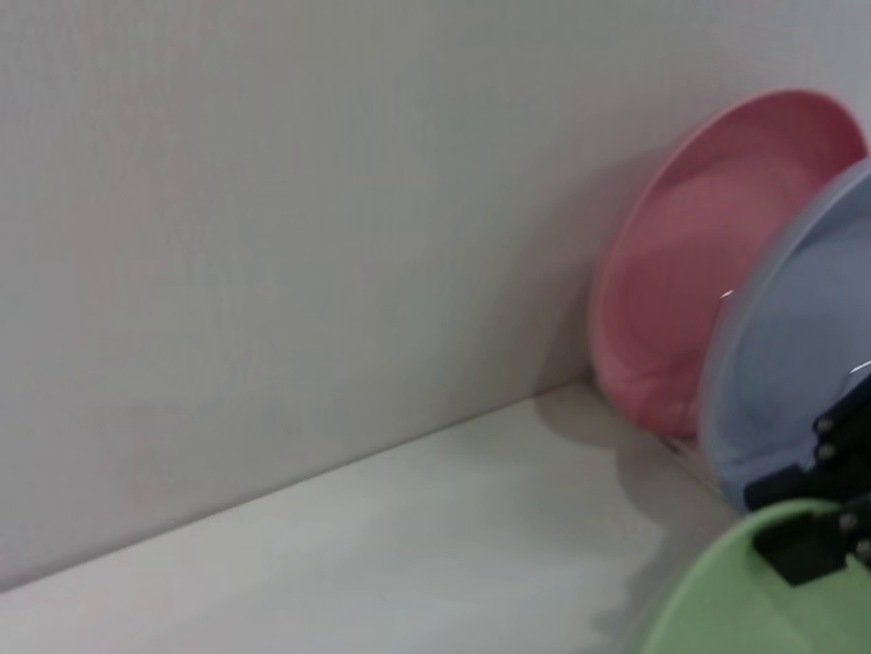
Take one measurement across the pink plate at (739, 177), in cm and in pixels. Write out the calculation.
Physical span ≈ 18.8 cm
Edge pixels: (613, 400), (805, 90)
Span in pixels = √((805 - 613)² + (400 - 90)²) = 365 px
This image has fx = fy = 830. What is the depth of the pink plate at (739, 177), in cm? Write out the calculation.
Depth = focal length × physical span / span in pixels = 830 × 18.8 / 365 = 42.8 cm
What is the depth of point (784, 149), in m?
0.46
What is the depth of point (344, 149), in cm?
36.5
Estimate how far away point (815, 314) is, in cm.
40.4
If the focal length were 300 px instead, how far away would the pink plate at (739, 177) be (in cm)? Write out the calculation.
Depth = focal length × physical span / span in pixels = 300 × 18.8 / 365 = 15.5 cm
